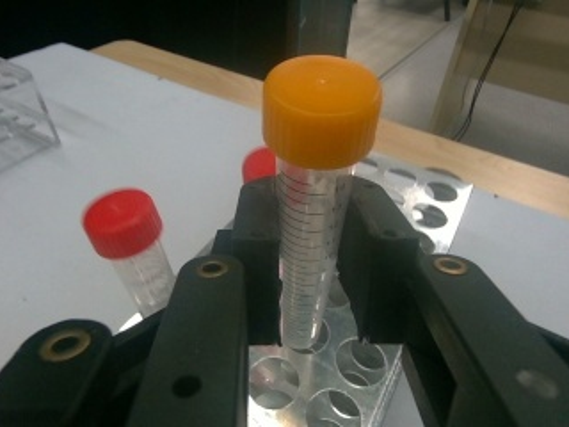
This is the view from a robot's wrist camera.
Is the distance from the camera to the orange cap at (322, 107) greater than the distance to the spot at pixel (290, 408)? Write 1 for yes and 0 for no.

0

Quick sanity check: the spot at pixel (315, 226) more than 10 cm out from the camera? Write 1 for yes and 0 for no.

0

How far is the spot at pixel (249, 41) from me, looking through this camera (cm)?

145.1 cm

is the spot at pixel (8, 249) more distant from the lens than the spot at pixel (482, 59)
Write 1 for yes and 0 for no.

0

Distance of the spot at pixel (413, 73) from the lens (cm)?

219.1 cm

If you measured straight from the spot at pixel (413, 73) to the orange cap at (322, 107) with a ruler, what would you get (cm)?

237.7 cm

